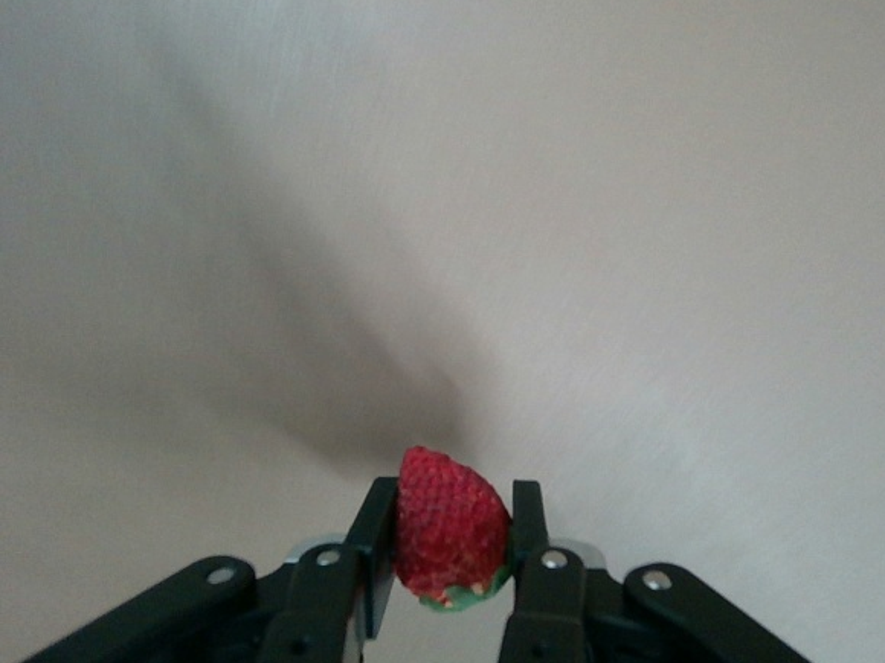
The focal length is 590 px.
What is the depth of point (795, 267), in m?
0.184
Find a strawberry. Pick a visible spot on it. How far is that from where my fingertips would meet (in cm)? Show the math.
Where the fingertips would meet: at (455, 536), depth: about 16.4 cm
Strawberry: at (452, 518), depth: about 13.5 cm
Ahead = object depth - fingertip depth = 13.5 - 16.4 = -2.9 cm
Right of the fingertips: about 0.1 cm
Down from the fingertips: about -1.5 cm
Total distance = sqrt(ahead^2 + right^2 + down^2) = sqrt((-2.9)^2 + 0.1^2 + (-1.5)^2) = 3.3 cm
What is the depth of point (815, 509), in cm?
19.4
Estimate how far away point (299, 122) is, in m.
0.161
